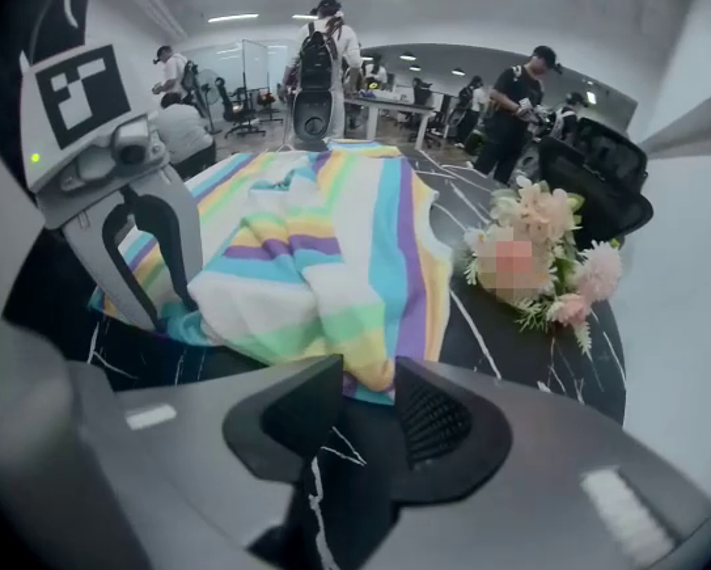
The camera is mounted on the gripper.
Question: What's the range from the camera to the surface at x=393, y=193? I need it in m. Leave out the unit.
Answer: 0.28

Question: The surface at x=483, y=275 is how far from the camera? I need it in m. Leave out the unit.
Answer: 0.17

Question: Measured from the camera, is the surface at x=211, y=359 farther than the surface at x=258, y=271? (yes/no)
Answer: No.

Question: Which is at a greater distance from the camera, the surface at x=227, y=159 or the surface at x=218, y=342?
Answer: surface at x=227, y=159

